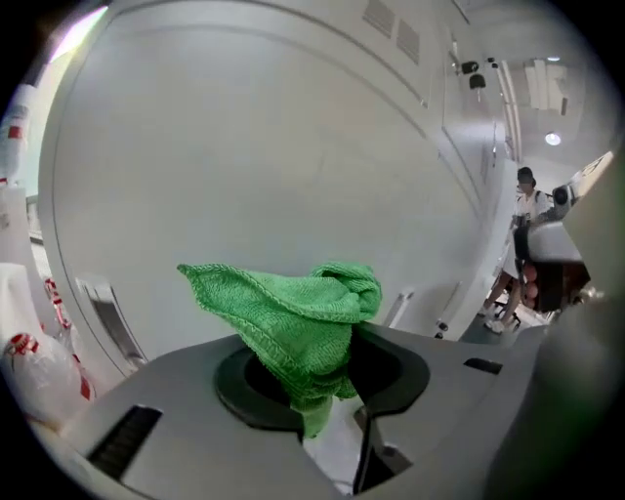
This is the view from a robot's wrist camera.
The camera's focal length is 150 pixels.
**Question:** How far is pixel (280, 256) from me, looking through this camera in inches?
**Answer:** 3.3 in

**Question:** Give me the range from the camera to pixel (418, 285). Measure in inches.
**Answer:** 6.7 in

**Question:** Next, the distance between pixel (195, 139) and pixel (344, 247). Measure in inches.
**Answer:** 4.2 in

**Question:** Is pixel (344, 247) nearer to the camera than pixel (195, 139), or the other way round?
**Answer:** Pixel (195, 139)

